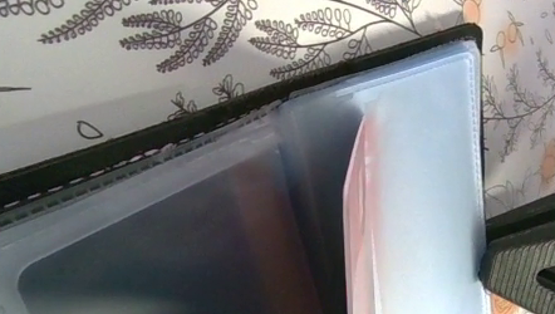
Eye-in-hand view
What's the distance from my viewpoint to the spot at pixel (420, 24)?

14.7 cm

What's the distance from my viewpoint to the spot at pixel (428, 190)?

13.9 cm

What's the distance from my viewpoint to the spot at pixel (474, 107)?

14.9 cm

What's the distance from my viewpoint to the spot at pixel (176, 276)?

9.5 cm

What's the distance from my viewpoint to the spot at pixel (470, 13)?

16.5 cm

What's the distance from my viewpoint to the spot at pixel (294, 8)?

11.7 cm

